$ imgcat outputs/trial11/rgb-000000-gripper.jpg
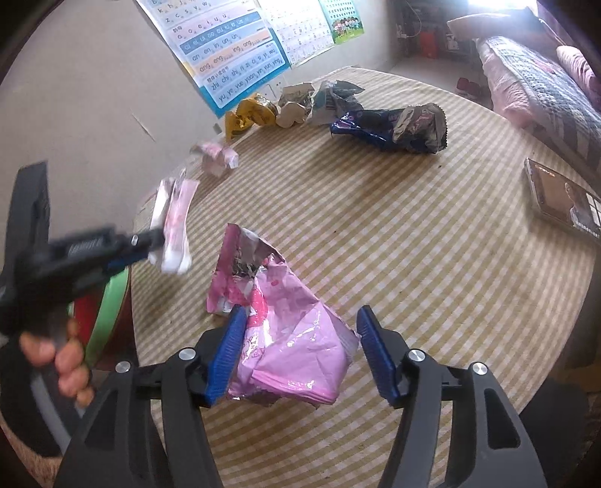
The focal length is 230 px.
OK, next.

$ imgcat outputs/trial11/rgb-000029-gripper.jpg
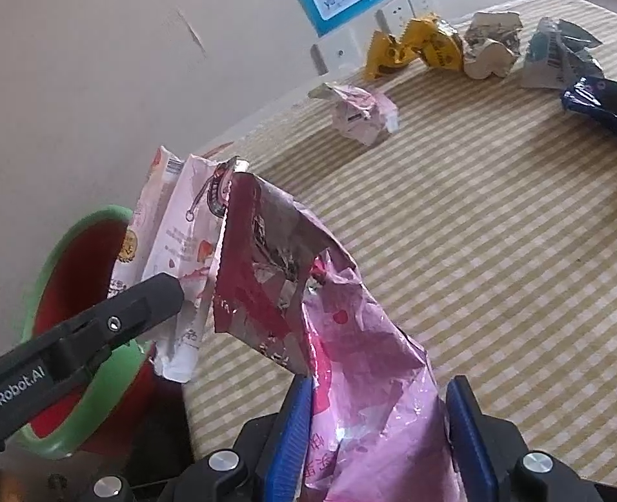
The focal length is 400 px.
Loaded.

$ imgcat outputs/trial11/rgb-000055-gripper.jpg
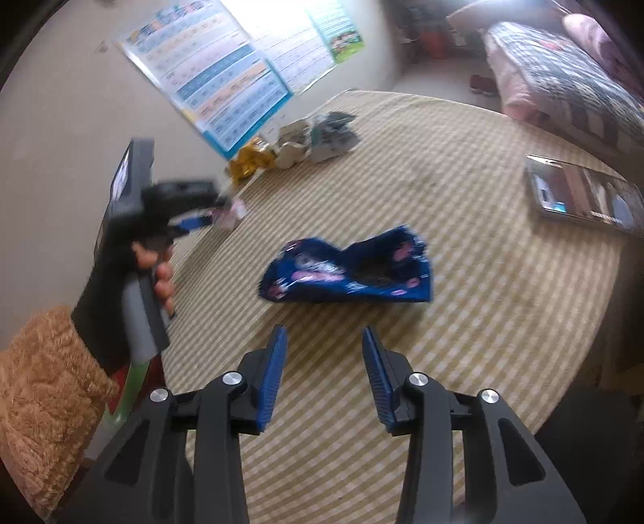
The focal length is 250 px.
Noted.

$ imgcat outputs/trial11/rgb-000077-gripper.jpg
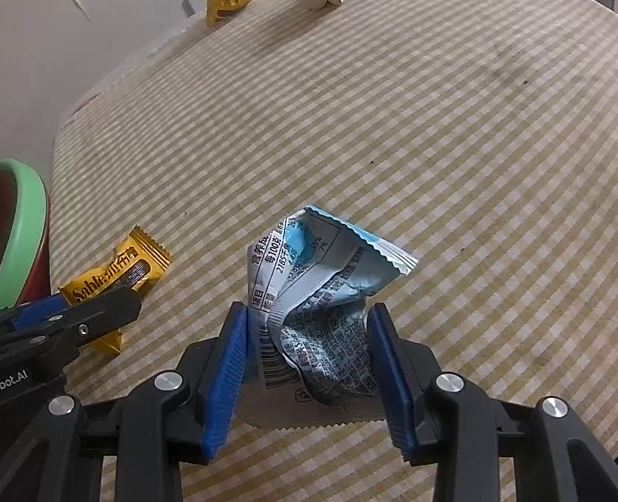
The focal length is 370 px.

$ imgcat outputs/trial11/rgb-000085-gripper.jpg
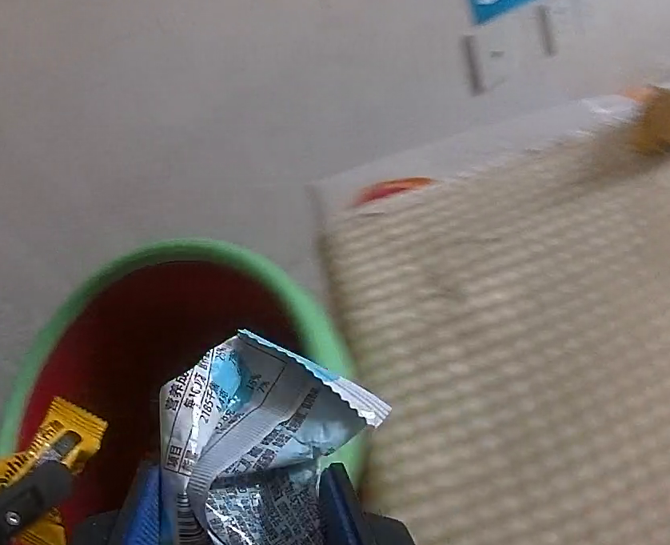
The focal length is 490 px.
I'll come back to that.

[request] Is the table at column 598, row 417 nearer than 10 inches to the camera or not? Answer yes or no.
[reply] yes
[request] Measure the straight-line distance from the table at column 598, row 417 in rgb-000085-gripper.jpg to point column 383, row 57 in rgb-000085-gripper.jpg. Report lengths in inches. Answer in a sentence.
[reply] The straight-line distance between the table at column 598, row 417 in rgb-000085-gripper.jpg and point column 383, row 57 in rgb-000085-gripper.jpg is 17.8 inches.
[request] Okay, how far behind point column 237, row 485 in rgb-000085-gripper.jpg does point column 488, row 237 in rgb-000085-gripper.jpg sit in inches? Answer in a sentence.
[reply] From the camera, point column 488, row 237 in rgb-000085-gripper.jpg is more distant than point column 237, row 485 in rgb-000085-gripper.jpg by 6.4 inches.
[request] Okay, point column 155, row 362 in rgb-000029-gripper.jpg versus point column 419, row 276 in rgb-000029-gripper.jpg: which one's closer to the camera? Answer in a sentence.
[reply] Comparing point column 155, row 362 in rgb-000029-gripper.jpg and point column 419, row 276 in rgb-000029-gripper.jpg, the smaller distance from the camera belongs to point column 155, row 362 in rgb-000029-gripper.jpg.
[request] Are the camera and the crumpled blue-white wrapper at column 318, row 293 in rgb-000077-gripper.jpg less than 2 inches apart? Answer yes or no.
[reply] no
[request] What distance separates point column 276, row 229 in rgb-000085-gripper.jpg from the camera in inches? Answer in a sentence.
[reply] The camera sees point column 276, row 229 in rgb-000085-gripper.jpg at a depth of 22.3 inches.
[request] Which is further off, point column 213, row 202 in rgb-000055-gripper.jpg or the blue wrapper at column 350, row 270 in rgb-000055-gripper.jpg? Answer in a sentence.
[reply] Of point column 213, row 202 in rgb-000055-gripper.jpg and the blue wrapper at column 350, row 270 in rgb-000055-gripper.jpg, the camera is farther from point column 213, row 202 in rgb-000055-gripper.jpg.
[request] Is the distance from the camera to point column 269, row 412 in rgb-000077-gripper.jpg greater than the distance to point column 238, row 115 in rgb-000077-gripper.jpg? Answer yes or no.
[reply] no
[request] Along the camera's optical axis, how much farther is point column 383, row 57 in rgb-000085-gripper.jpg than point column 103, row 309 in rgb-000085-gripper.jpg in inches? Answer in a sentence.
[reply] Relative to the camera, point column 383, row 57 in rgb-000085-gripper.jpg is deeper than point column 103, row 309 in rgb-000085-gripper.jpg by 8.6 inches.
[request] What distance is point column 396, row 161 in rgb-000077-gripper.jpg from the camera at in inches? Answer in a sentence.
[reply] The estimated depth of point column 396, row 161 in rgb-000077-gripper.jpg from the camera is 7.5 inches.
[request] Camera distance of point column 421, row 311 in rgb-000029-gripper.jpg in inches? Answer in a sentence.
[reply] Point column 421, row 311 in rgb-000029-gripper.jpg appears at a camera distance of 7.9 inches.
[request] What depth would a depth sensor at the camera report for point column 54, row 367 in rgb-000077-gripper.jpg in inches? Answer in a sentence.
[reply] Along the camera's viewing axis, point column 54, row 367 in rgb-000077-gripper.jpg is 4.0 inches out.
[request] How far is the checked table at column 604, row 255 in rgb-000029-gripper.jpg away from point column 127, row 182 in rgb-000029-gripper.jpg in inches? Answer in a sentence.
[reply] The checked table at column 604, row 255 in rgb-000029-gripper.jpg and point column 127, row 182 in rgb-000029-gripper.jpg are 24.0 inches apart.
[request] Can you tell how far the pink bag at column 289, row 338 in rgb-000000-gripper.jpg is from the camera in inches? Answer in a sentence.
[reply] The z-distance from the camera to the pink bag at column 289, row 338 in rgb-000000-gripper.jpg is 4.0 inches.
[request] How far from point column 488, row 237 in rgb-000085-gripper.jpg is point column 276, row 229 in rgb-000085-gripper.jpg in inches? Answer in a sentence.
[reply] Going straight from point column 276, row 229 in rgb-000085-gripper.jpg to point column 488, row 237 in rgb-000085-gripper.jpg covers 13.1 inches.
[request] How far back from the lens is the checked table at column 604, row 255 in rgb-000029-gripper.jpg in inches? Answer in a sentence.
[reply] The camera is separated from the checked table at column 604, row 255 in rgb-000029-gripper.jpg by 6.6 inches.
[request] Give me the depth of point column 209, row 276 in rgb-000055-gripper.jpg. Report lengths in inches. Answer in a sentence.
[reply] The distance from the camera to point column 209, row 276 in rgb-000055-gripper.jpg is 11.4 inches.
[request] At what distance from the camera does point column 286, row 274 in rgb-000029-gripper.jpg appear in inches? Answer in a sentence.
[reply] From where the picture was taken, point column 286, row 274 in rgb-000029-gripper.jpg is about 5.6 inches away.
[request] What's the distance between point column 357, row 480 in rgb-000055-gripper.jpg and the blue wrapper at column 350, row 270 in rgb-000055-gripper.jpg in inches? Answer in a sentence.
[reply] The direct distance between point column 357, row 480 in rgb-000055-gripper.jpg and the blue wrapper at column 350, row 270 in rgb-000055-gripper.jpg works out to 6.0 inches.
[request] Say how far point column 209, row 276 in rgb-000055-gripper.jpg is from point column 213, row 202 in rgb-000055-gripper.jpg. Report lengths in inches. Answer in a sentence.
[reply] The distance of point column 209, row 276 in rgb-000055-gripper.jpg from point column 213, row 202 in rgb-000055-gripper.jpg is about 4.0 inches.
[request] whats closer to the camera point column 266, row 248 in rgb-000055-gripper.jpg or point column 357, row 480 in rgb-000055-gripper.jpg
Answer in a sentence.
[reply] Between point column 266, row 248 in rgb-000055-gripper.jpg and point column 357, row 480 in rgb-000055-gripper.jpg, the one more in the foreground is point column 357, row 480 in rgb-000055-gripper.jpg.
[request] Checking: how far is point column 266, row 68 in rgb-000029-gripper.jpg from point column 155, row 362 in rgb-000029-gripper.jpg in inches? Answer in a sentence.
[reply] The distance from point column 266, row 68 in rgb-000029-gripper.jpg to point column 155, row 362 in rgb-000029-gripper.jpg is 23.2 inches.
